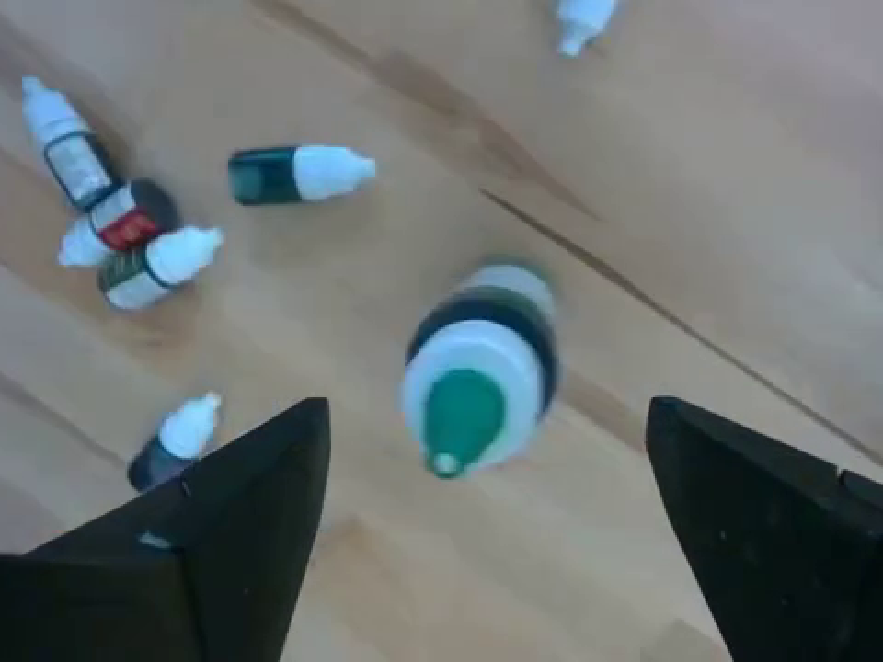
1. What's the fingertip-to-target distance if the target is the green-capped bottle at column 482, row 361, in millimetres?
13mm in a straight line.
